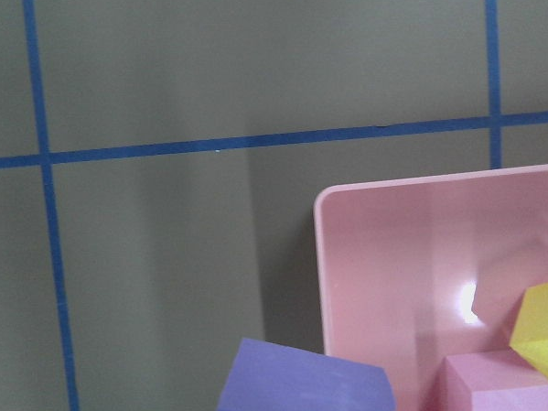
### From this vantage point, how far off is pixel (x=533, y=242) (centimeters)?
35.5 cm

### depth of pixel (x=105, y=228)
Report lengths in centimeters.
35.1 cm

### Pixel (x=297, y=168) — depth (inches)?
14.1 in

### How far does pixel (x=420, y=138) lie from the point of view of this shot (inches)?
14.2 in

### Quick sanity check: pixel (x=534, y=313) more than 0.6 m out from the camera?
No

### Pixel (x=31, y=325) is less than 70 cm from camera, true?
Yes

